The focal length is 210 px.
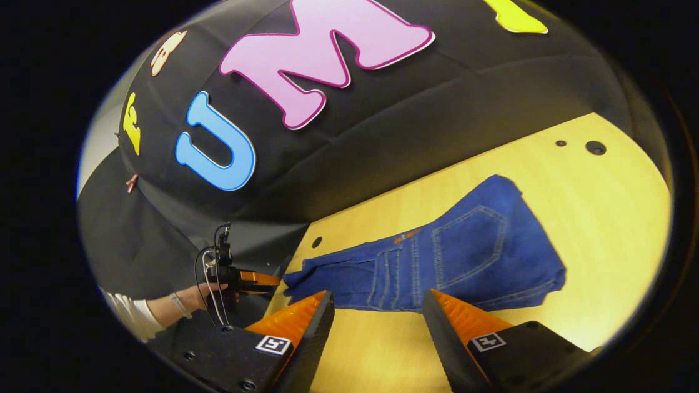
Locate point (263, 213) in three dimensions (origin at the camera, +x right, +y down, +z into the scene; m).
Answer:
(-0.354, 0.076, 0.763)

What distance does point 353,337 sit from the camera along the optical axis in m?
0.300

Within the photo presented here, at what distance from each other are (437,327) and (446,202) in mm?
374

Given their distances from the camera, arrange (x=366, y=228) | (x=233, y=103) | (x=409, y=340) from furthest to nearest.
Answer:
(x=366, y=228) > (x=233, y=103) > (x=409, y=340)

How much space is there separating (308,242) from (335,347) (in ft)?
1.720

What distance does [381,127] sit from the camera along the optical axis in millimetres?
404

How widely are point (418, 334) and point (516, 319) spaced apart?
154 millimetres

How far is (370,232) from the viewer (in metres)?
0.547

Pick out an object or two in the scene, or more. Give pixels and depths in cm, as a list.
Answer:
- waist [401,270]: 34.1 cm
- back pocket [470,242]: 26.3 cm

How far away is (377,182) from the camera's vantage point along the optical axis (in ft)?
1.844

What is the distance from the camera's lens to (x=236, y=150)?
482 mm

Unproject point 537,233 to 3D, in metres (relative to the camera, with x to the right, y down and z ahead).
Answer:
(0.266, 0.056, 0.186)

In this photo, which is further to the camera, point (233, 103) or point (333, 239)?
point (333, 239)

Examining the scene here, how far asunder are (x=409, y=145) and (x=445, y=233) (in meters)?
0.243

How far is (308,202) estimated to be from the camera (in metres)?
0.675

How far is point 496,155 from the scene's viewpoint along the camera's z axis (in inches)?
14.87

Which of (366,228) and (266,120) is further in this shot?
(366,228)

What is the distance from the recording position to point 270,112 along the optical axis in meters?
0.395
